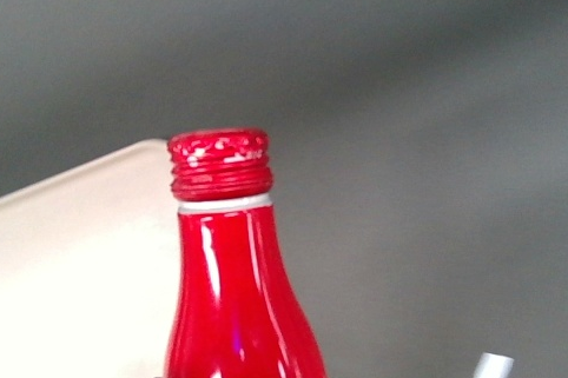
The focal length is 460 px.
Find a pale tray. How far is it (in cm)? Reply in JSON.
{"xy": [21, 315], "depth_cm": 35.4}
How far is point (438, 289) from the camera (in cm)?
33.8
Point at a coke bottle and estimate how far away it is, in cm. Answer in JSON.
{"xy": [239, 362], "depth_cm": 11.2}
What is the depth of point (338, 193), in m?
0.331
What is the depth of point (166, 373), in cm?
12.4
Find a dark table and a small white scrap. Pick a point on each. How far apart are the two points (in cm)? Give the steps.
Dark table: at (456, 140), depth: about 32.2 cm
Small white scrap: at (493, 371), depth: about 34.5 cm
Offset in the image plane: about 17.5 cm
Depth offset = 34.5 - 32.2 = 2.3 cm
Distance = sqrt(offset in the image plane^2 + depth offset^2) = sqrt(17.5^2 + 2.3^2) = 17.7 cm
